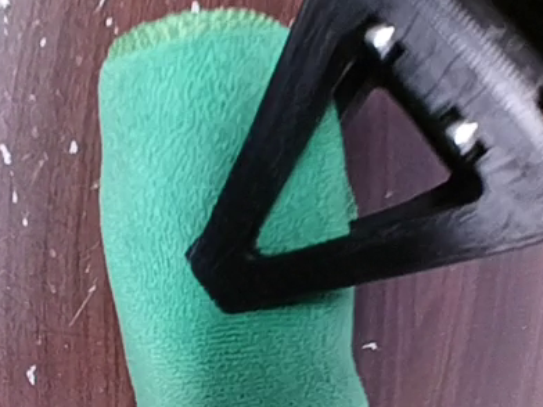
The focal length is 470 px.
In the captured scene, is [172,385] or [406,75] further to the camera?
[172,385]

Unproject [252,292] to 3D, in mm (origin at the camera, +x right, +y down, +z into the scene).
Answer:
(-4, 18, 96)

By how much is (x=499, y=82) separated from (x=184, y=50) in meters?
0.060

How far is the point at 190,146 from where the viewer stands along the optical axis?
0.314ft

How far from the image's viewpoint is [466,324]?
200mm

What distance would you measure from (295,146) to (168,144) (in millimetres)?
27

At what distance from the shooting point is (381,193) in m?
0.175

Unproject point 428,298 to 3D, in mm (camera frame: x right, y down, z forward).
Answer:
(67, 40, 189)

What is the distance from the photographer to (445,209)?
0.244 ft

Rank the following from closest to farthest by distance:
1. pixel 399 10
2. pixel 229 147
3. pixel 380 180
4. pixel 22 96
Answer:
pixel 399 10 < pixel 229 147 < pixel 22 96 < pixel 380 180

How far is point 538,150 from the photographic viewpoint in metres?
0.063

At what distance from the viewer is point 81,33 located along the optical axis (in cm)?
13.0

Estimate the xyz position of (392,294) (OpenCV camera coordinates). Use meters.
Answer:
(0.048, 0.036, 0.181)

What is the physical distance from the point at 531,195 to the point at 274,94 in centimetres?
4.7

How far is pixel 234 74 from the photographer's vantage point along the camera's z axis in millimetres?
93

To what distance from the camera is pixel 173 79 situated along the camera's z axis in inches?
3.64

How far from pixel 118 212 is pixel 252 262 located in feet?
0.110

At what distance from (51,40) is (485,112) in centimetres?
12.1

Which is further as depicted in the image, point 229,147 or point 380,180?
point 380,180

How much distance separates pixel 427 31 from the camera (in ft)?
0.220

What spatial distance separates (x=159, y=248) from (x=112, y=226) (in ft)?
0.046

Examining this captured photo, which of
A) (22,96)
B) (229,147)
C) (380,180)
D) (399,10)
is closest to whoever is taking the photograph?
(399,10)
